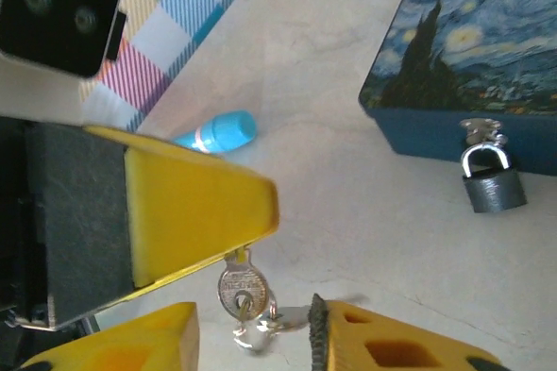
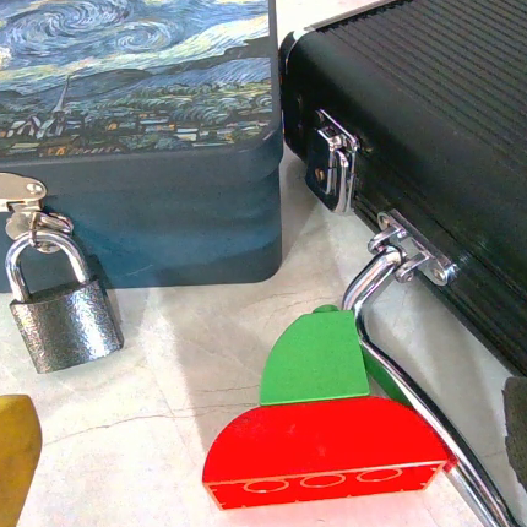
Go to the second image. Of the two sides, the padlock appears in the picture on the left.
